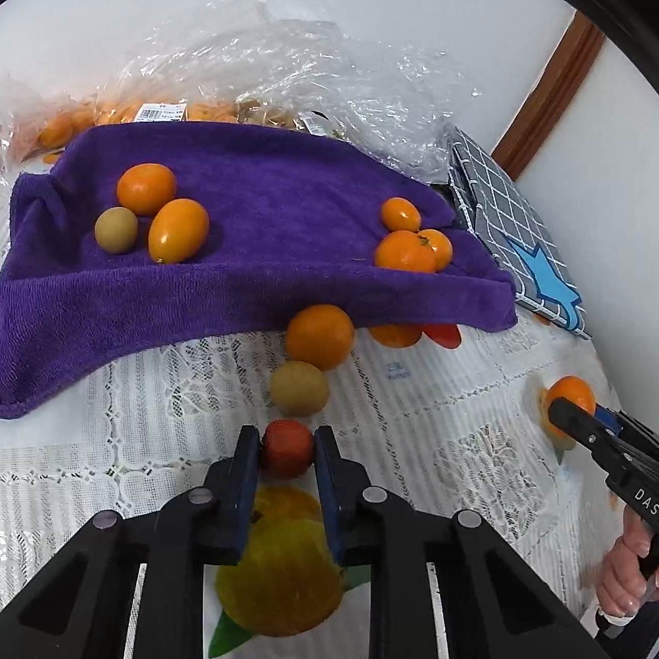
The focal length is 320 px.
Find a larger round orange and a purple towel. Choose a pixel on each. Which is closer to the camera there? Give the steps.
Larger round orange: pixel (320, 336), depth ≈ 13.8 cm
Purple towel: pixel (291, 202), depth ≈ 22.9 cm
Depths: 13.8 < 22.9
Closer: larger round orange
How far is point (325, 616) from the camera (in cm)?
9.3
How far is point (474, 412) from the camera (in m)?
0.17
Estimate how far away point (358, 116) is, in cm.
27.8
